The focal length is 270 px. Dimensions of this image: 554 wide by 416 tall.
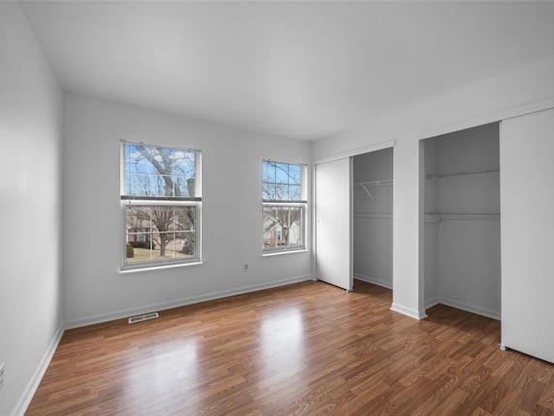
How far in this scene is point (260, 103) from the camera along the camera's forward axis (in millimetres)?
3168

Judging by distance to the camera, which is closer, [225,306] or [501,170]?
[501,170]

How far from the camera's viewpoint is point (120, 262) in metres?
3.28

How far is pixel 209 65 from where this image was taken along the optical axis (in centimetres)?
238

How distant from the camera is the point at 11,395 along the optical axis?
1635mm

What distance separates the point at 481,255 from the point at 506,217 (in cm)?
110

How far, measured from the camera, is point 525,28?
182cm

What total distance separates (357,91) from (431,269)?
8.45ft

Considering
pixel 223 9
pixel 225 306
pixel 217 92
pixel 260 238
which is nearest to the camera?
pixel 223 9

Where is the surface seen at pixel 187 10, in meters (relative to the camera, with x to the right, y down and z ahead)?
(-0.57, -1.26, 1.73)

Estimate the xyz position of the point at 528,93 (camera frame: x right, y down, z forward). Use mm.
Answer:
(2237, -1019, 2288)

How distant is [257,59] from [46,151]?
76.5 inches

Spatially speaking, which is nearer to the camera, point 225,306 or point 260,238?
point 225,306

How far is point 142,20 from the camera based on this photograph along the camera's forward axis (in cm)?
183

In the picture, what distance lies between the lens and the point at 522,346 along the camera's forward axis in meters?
2.32

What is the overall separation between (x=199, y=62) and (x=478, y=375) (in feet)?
11.3

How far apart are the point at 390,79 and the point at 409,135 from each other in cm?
94

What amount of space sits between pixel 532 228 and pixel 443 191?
1495 mm

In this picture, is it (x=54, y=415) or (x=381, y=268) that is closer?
(x=54, y=415)

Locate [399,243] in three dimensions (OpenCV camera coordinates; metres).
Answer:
(1.59, 0.46, 3.40)

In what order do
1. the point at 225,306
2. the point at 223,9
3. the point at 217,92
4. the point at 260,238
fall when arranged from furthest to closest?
the point at 260,238
the point at 225,306
the point at 217,92
the point at 223,9

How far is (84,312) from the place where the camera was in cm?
308

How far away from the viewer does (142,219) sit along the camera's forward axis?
11.4ft
